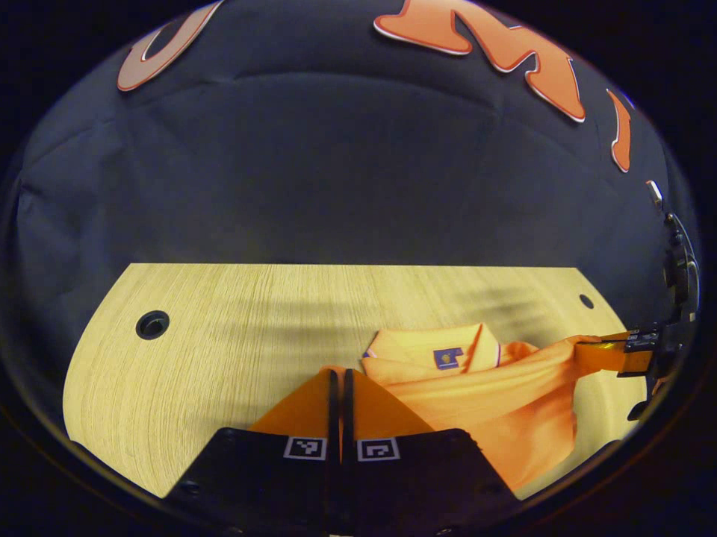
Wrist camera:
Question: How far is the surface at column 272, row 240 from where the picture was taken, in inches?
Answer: Around 12.6 inches.

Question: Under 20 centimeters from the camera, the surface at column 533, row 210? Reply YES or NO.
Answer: NO

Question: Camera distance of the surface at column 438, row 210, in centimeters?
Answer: Close to 30.9 centimeters.

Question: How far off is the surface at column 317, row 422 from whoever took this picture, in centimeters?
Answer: Looks like 8.1 centimeters.

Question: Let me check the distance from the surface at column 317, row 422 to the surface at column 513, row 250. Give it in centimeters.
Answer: Estimated: 45.8 centimeters.

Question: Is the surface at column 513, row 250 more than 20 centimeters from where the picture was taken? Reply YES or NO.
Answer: YES

